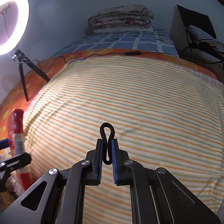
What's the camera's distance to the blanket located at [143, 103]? about 21.2 centimeters
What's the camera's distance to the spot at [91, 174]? about 6.4 centimeters
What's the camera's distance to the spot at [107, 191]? about 12.4 centimeters
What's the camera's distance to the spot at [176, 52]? about 43.5 centimeters
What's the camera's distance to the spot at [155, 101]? about 21.1 centimeters
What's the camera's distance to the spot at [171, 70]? about 26.8 centimeters
